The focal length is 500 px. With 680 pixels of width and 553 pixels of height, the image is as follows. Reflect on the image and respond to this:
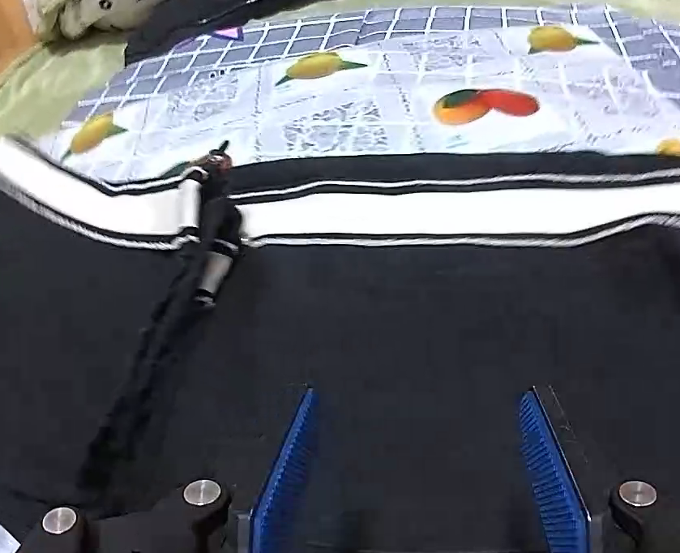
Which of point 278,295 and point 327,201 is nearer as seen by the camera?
point 278,295

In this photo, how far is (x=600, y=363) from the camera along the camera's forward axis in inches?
8.10

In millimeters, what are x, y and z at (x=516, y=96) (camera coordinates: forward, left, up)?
(372, -141, 148)

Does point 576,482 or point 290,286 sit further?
point 290,286

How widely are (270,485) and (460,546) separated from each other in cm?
12.0

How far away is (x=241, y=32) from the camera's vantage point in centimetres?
58.3

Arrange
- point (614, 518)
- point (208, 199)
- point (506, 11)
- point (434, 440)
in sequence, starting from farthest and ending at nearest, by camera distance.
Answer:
point (506, 11)
point (208, 199)
point (434, 440)
point (614, 518)

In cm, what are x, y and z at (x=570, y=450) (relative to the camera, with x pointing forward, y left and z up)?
(8.4, -4.3, -3.4)

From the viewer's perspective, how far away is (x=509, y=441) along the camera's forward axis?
0.625 feet

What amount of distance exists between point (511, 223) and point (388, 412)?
0.414 feet

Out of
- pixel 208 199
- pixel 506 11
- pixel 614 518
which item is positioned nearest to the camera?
pixel 614 518

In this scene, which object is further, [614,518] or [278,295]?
[278,295]

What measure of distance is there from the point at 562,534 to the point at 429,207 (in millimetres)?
227

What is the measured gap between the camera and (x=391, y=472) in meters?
0.19

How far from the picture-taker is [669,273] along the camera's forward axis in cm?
21.5

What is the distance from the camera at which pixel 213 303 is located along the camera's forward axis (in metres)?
0.27

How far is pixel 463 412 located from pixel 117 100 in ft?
1.72

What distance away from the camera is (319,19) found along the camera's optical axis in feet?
1.87

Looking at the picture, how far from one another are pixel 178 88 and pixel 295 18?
198 mm

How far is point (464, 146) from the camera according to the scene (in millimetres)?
340

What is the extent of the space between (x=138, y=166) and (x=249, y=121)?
10.7 cm

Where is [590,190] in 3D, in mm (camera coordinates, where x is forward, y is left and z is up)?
(261, -144, 50)

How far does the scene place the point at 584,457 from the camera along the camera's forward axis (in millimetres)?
81
